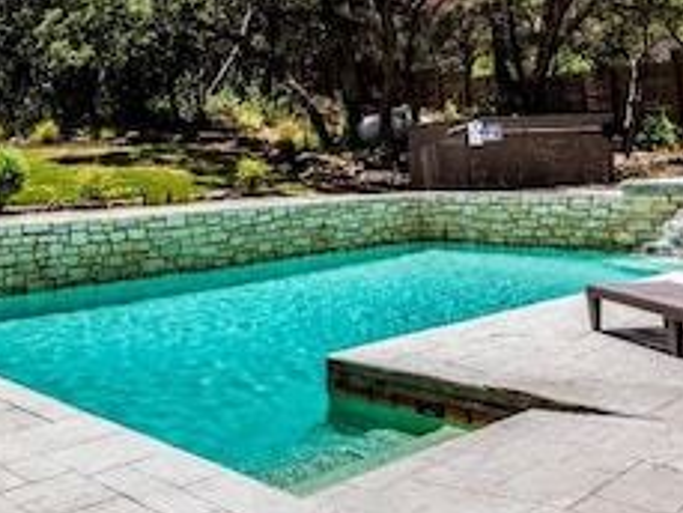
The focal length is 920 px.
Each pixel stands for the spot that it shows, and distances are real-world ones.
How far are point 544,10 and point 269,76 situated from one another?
24.0ft

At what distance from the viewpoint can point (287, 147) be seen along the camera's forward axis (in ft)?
69.3

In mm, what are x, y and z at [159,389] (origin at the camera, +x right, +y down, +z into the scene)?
(-1411, 989, 7158)

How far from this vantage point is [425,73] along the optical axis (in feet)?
82.0

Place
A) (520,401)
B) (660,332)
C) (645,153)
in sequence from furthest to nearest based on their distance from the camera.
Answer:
(645,153), (660,332), (520,401)

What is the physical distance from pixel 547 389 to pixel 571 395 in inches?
5.2

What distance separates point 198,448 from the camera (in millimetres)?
5927

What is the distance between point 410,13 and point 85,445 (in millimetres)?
15981

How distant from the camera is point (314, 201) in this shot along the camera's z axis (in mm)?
13989

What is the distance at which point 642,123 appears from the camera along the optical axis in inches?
844

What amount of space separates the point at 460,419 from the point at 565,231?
29.9ft

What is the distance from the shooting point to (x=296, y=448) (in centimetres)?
579

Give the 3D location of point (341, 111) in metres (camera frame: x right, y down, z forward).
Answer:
(-0.06, -3.62, 22.97)

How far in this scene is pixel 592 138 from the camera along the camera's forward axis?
16837mm

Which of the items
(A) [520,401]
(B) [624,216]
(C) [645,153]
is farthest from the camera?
(C) [645,153]

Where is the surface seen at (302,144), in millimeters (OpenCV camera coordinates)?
(-942, -2613, 21344)

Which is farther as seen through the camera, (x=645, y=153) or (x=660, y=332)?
(x=645, y=153)

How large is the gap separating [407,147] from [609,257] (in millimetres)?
5915

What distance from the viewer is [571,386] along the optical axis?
5460 mm

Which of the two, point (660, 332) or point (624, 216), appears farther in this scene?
point (624, 216)

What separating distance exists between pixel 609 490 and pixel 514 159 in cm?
1277

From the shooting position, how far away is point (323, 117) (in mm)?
21441
